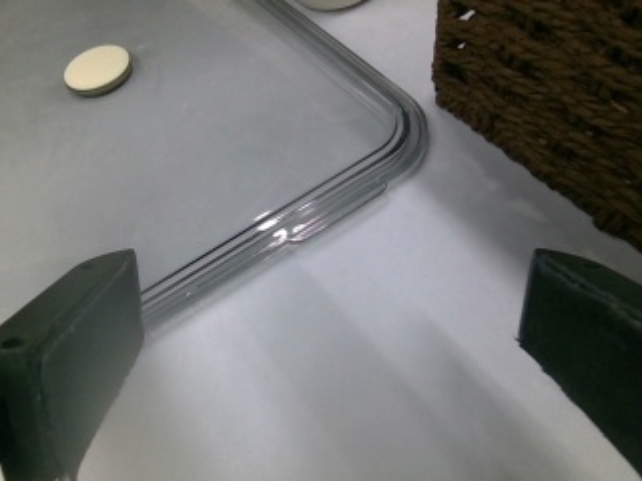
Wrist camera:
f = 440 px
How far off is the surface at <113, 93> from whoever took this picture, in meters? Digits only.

0.212

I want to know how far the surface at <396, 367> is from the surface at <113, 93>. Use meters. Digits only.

0.187

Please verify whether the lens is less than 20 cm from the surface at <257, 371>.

yes

